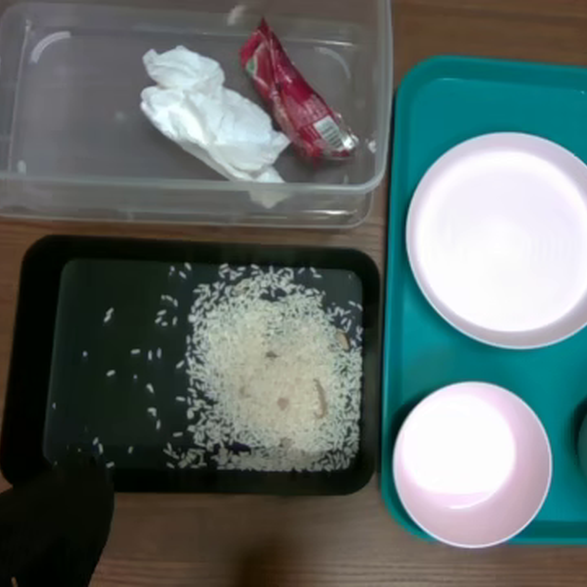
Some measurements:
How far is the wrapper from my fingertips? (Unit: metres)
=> 0.405 m
